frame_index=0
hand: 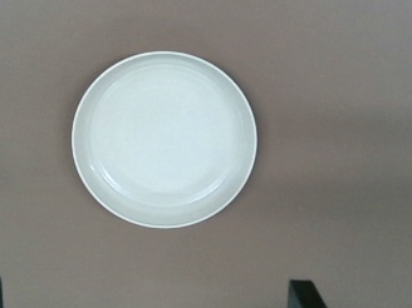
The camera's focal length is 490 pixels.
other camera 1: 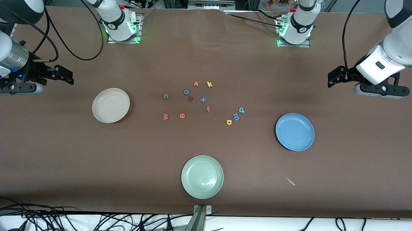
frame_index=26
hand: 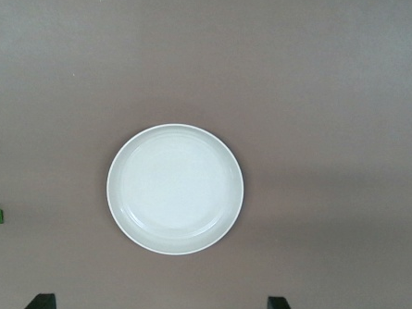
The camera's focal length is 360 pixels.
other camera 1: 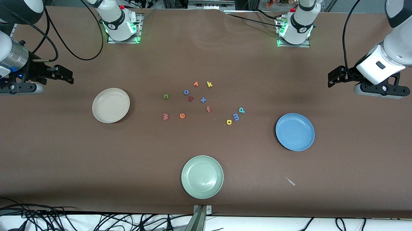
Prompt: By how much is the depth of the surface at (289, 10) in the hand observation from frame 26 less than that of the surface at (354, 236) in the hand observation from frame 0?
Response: 8.9 centimeters

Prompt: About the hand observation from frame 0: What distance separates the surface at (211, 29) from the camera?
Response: around 50.9 centimeters

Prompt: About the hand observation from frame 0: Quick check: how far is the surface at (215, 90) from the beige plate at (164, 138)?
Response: around 7.7 centimeters

